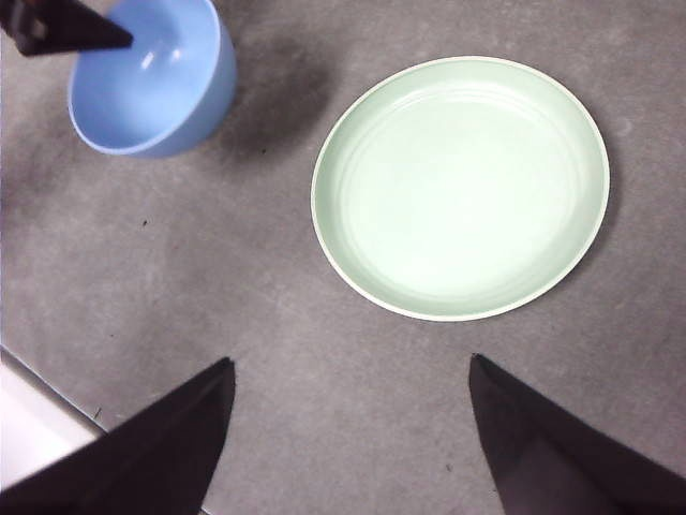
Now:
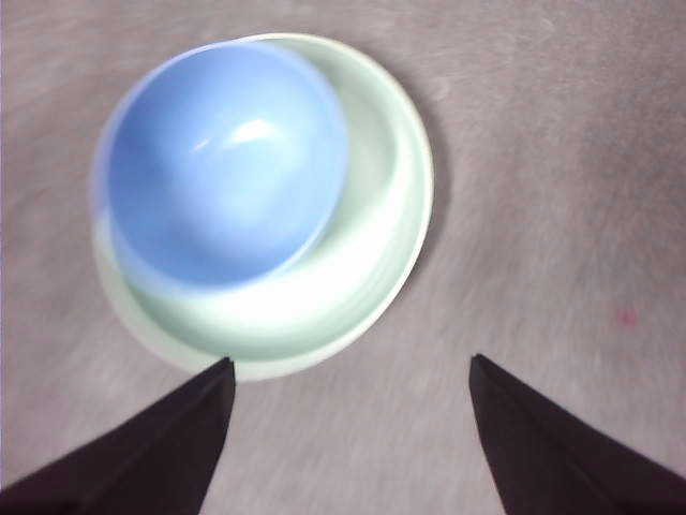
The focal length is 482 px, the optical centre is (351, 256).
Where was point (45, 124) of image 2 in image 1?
[277, 98]
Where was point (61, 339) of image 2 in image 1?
[252, 263]
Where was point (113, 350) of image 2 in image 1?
[291, 281]
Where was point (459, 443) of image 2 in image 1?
hidden
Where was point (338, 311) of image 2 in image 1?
[493, 292]
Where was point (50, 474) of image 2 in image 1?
on the gripper
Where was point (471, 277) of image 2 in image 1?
[625, 292]
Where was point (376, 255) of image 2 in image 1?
[538, 253]
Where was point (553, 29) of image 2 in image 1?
out of view
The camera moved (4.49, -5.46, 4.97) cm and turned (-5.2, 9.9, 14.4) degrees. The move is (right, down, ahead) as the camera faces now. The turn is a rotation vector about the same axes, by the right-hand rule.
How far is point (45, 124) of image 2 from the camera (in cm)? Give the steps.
Same point in image 1: (277, 98)
Lens distortion: small
Without the rotation = (277, 98) rotated by (5.2, -9.9, -14.4) degrees = (138, 75)
Shift in x = 138 − 45 = 93 px
Pixels from centre = 138 − 351 = -213 px
Depth = (focal length × move right − pixels from centre × move ahead) ÷ shift = (482 × 4.49 − (-213) × 4.97) ÷ 93 = (2164.18 − (-1058.61)) ÷ 93 = 3222.79 ÷ 93 = 34.7 cm
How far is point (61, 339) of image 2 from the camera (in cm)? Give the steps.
Same point in image 1: (252, 263)
Lens distortion: small
Without the rotation = (252, 263) rotated by (5.2, -9.9, -14.4) degrees = (161, 255)
Shift in x = 161 − 61 = 100 px
Pixels from centre = 161 − 351 = -190 px
Depth = (focal length × move right − pixels from centre × move ahead) ÷ shift = (482 × 4.49 − (-190) × 4.97) ÷ 100 = (2164.18 − (-944.3)) ÷ 100 = 3108.48 ÷ 100 = 31.1 cm
